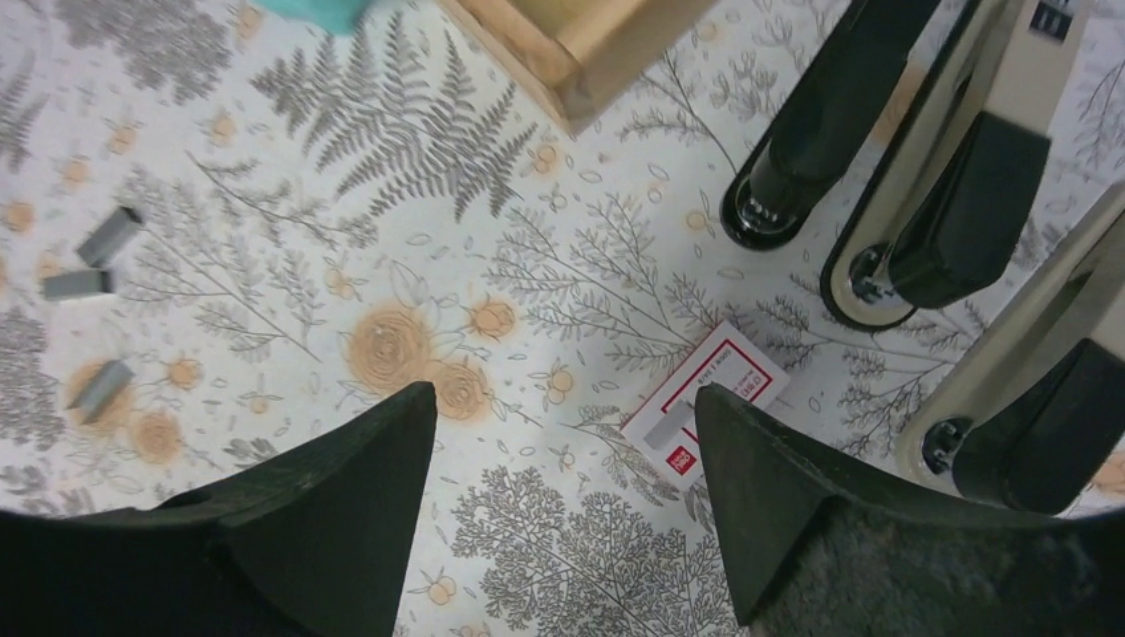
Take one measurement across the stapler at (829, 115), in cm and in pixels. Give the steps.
Real size ≈ 3.0 cm
Opposite edges: (793, 92), (864, 138)
Apparent size = √((864 − 793)² + (138 − 92)²) = 85 px
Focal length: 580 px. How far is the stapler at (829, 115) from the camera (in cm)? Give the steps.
Distance = focal length × real size / apparent size = 580 × 3.0 / 85 = 20.5 cm
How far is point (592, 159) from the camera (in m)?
0.27
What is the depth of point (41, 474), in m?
0.32
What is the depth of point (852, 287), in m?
0.24
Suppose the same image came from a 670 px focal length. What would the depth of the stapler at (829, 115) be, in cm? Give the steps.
Distance = focal length × real size / apparent size = 670 × 3.0 / 85 = 23.6 cm
